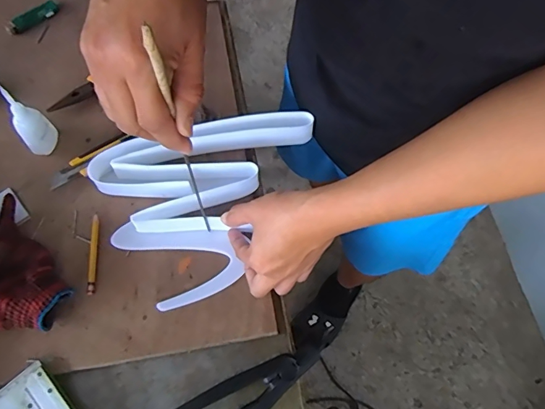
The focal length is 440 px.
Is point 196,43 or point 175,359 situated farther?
point 175,359

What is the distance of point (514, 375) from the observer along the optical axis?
1173 mm

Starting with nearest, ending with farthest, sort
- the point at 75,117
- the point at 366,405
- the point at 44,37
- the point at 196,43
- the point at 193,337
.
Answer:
the point at 196,43
the point at 193,337
the point at 75,117
the point at 44,37
the point at 366,405

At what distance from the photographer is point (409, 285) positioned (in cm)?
127.9

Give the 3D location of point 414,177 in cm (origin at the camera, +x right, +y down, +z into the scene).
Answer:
(11.1, -2.2, 34.7)

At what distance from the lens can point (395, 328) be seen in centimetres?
123.8

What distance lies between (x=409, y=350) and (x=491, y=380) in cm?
21.8

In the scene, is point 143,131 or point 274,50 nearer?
point 143,131

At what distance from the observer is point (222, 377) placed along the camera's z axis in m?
0.491

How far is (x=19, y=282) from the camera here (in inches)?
19.78

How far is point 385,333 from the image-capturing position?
1.233 metres

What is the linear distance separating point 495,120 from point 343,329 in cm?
101.1

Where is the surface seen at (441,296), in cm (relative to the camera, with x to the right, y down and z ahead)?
(48.1, 26.3, 126.5)

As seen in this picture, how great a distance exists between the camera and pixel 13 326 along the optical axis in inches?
18.94

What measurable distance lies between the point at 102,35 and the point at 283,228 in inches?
9.02

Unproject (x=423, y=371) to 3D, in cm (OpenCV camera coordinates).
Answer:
(40.6, 44.7, 119.3)

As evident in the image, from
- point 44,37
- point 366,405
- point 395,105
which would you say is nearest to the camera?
point 395,105

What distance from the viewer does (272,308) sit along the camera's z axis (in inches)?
19.78

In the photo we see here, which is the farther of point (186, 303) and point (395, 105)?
point (186, 303)

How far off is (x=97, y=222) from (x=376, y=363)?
3.019ft

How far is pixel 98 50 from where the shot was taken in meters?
0.268

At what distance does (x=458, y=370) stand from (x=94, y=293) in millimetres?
1037

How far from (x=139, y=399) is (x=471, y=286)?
105.7 centimetres
